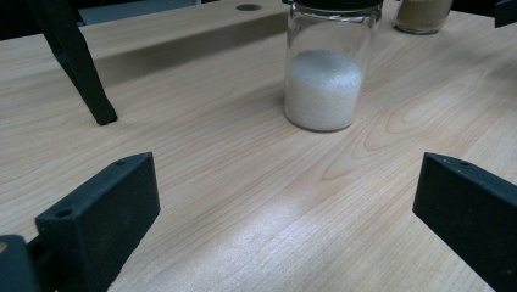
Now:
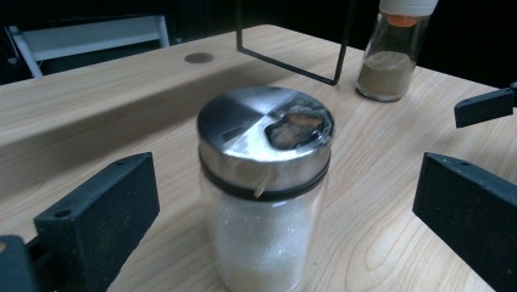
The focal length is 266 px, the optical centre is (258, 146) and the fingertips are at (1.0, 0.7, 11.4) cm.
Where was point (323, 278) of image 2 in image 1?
[369, 125]
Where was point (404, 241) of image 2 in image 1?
[435, 110]
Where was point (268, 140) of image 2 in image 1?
out of view
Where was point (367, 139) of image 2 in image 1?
[405, 56]
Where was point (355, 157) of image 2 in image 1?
[393, 66]
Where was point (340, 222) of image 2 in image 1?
[381, 99]
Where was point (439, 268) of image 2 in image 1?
[463, 124]
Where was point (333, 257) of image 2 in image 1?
[376, 116]
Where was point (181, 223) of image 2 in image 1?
[253, 97]
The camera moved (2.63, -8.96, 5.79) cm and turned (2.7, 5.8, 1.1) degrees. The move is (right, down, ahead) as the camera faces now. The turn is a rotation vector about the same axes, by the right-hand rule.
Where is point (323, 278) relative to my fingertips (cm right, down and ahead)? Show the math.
In image 1: (369, 125)
Lens distortion: small
Corrected for the turn = (369, 125) rotated by (-2.7, -5.8, -1.1) degrees = (338, 136)
Disparity in y = 136 − 278 = -142 px
Pixels from centre = 136 − 146 = -10 px
Depth = (focal length × move down − pixels from centre × move ahead) ÷ disparity = (266 × (-8.96) − (-10) × 5.79) ÷ (-142) = (-2383.36 − (-57.9)) ÷ (-142) = -2325.46 ÷ (-142) = 16.4 cm
Right of the camera = (x − centre x) × depth ÷ focal length = (323 − 258) × 16.4 ÷ 266 = 4.0 cm
Down from the camera = (y − centre y) × depth ÷ focal length = (278 − 146) × 16.4 ÷ 266 = 8.1 cm
From the fingertips = (right, down, depth) − fingertips = (4.0, 8.1, 16.4) − (1.0, 0.7, 11.4) = (3.0, 7.4, 5.0) cm
Between the fingers? no
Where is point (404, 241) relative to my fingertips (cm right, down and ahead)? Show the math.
In image 1: (435, 110)
Lens distortion: small
Corrected for the turn = (435, 110) rotated by (-2.7, -5.8, -1.1) degrees = (397, 121)
Disparity in y = 121 − 241 = -120 px
Pixels from centre = 121 − 146 = -25 px
Depth = (focal length × move down − pixels from centre × move ahead) ÷ disparity = (266 × (-8.96) − (-25) × 5.79) ÷ (-120) = (-2383.36 − (-144.75)) ÷ (-120) = -2238.61 ÷ (-120) = 18.7 cm
Right of the camera ≈ 10.4 cm
Down from the camera ≈ 6.8 cm
From the fingertips = (right, down, depth) − fingertips = (10.4, 6.8, 18.7) − (1.0, 0.7, 11.4) = (9.4, 6.1, 7.3) cm
Between the fingers? no
